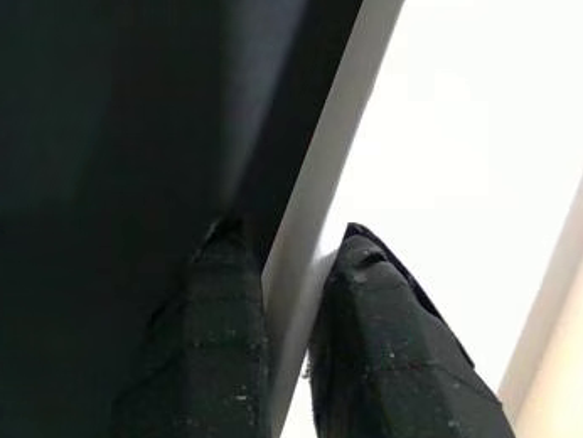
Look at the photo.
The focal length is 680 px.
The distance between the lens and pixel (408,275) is 9cm.
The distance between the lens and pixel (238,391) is 7cm.
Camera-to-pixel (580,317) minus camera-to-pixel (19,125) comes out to 2cm.
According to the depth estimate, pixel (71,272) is 12cm from the camera.
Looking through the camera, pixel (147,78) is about 12cm away.
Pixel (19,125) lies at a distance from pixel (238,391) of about 7cm.
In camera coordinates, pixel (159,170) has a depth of 12cm.
